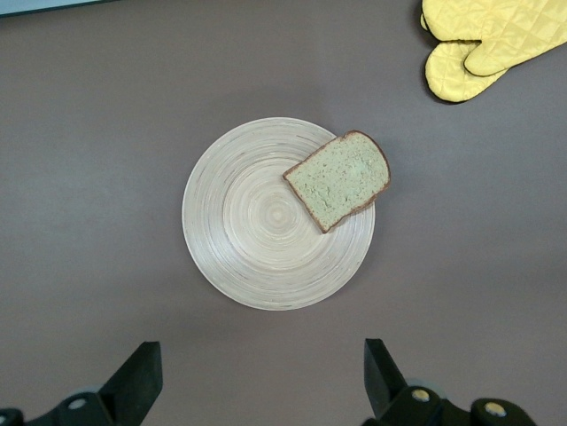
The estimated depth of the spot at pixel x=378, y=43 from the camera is 56 cm.
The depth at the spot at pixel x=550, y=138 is 55 cm.
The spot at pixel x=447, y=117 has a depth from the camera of 56 cm.
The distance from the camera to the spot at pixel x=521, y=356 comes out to 57 cm.
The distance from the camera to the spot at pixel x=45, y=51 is 57 cm.
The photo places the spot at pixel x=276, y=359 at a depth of 59 cm.
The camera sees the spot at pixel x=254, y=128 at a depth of 53 cm.
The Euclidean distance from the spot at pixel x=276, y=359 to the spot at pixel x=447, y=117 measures 49 cm.
